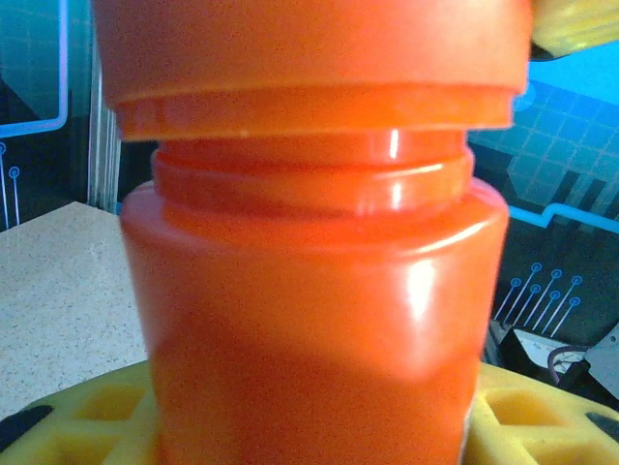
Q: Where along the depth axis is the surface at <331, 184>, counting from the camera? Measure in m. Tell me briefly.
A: Depth: 0.044 m.
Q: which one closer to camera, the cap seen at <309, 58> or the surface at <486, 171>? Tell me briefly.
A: The cap seen at <309, 58>, it seems.
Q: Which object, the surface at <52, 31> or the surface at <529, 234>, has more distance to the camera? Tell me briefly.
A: The more distant is the surface at <529, 234>.
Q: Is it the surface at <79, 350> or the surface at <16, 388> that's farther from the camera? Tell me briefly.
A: The surface at <79, 350>, by depth.
